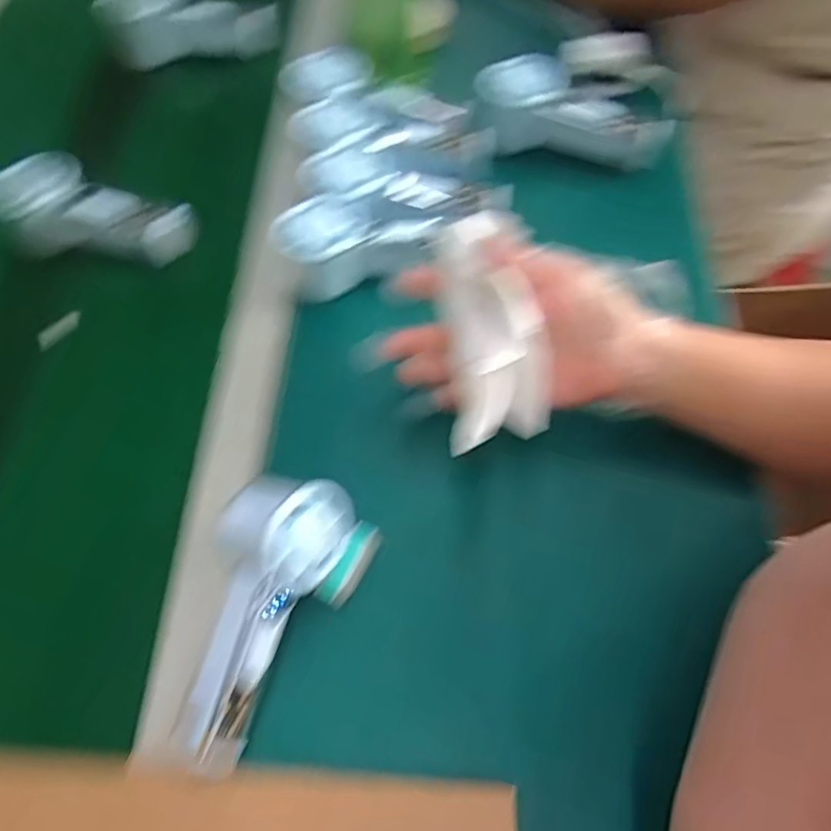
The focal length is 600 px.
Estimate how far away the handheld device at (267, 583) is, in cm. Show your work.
Opposite edges: (348, 494), (169, 756)
Real span ≈ 18.5 cm
Span in pixels = √((348 − 169)² + (756 − 494)²) = 317 px
Depth = focal length × real span / span in pixels = 600 × 18.5 / 317 = 35.0 cm
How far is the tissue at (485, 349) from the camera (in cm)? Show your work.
Opposite edges: (471, 214), (492, 438)
Real span ≈ 13.9 cm
Span in pixels = √((492 − 471)² + (438 − 214)²) = 225 px
Depth = focal length × real span / span in pixels = 600 × 13.9 / 225 = 37.1 cm
